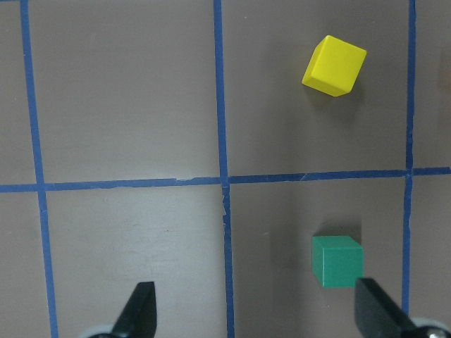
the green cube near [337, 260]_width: 2.5 inches
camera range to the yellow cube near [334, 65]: 14.3 inches
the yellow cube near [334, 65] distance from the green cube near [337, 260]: 9.0 inches
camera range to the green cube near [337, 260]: 15.3 inches
